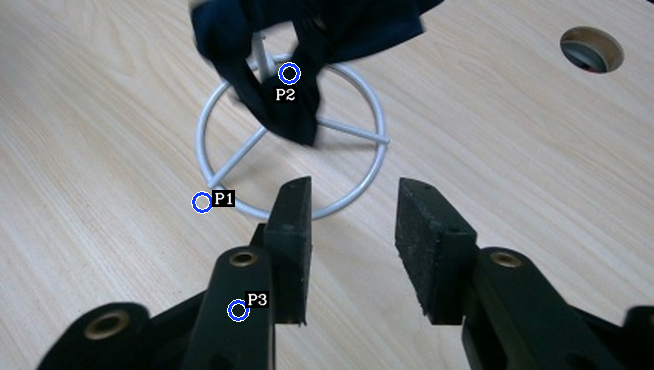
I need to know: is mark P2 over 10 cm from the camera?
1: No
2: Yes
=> 2
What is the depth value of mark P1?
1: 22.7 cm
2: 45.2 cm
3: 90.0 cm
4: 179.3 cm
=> 1
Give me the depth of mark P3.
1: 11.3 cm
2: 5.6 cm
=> 2
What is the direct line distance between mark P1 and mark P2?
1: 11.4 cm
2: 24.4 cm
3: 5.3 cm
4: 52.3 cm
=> 1
